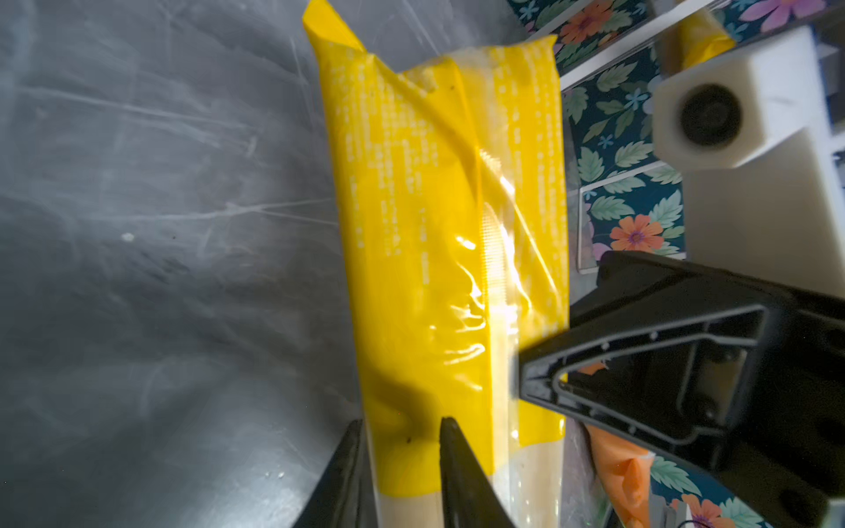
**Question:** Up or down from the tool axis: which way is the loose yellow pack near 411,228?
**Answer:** Up

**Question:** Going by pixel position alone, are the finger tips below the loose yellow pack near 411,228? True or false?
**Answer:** True

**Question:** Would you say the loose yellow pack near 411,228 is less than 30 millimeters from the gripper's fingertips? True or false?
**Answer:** False

